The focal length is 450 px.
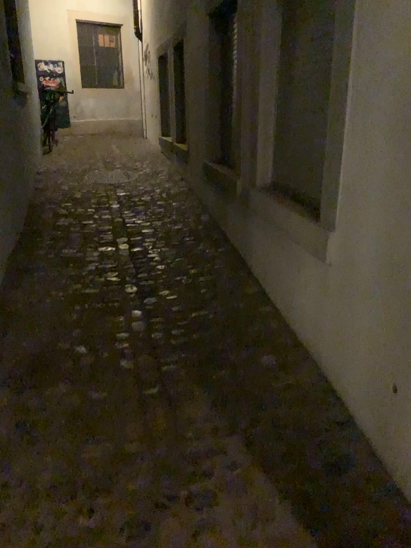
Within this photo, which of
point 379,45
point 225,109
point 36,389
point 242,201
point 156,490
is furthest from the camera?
point 225,109

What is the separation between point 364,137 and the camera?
1.54 m

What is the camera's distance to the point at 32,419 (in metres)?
1.76

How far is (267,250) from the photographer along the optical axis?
269cm

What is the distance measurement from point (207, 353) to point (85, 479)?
0.85 meters

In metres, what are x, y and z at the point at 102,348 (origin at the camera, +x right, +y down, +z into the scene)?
(-0.51, 0.40, 2.25)

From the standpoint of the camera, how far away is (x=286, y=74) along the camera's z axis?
244cm

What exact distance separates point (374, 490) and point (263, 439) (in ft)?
1.34

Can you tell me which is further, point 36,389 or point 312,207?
point 312,207

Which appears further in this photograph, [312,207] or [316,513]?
[312,207]

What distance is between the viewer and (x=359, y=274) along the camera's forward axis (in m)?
1.64

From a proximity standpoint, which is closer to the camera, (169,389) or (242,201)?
(169,389)

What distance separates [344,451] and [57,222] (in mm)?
3138

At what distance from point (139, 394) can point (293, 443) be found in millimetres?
676

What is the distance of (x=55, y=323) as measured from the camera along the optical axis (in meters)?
2.44

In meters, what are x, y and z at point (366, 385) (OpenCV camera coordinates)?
(0.58, 0.42, 1.62)

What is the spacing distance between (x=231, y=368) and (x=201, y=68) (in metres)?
2.93

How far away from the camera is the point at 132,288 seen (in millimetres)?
2840

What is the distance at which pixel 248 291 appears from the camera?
278cm

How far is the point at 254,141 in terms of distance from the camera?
115 inches

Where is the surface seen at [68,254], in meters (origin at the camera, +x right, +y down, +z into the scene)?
(-0.99, -0.10, 3.31)

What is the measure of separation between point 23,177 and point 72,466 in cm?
286

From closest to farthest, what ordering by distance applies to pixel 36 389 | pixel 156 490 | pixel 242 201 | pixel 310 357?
pixel 156 490, pixel 36 389, pixel 310 357, pixel 242 201
